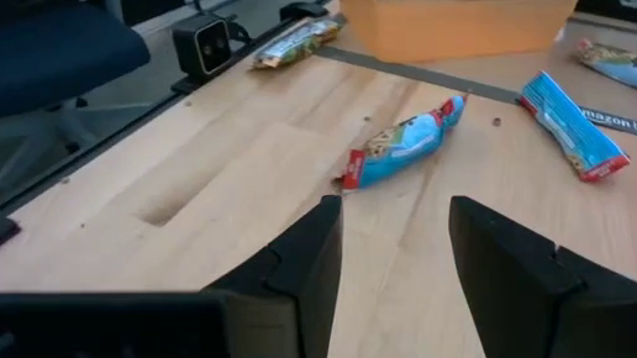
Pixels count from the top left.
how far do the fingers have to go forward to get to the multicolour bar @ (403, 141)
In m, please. 0.178 m more.
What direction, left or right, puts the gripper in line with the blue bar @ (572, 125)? Hmm, right.
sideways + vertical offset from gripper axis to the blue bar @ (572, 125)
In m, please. The alignment correction needed for the blue bar @ (572, 125) in the gripper's frame is 0.166 m to the right and 0.046 m down.
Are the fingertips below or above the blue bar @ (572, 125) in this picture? The fingertips appear below the blue bar @ (572, 125) in the picture.
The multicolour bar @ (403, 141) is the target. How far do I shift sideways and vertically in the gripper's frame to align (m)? It's 0.022 m to the right and 0.046 m down.
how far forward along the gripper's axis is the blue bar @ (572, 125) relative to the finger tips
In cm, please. Something like 21.7 cm.
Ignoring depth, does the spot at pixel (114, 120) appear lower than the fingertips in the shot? No.
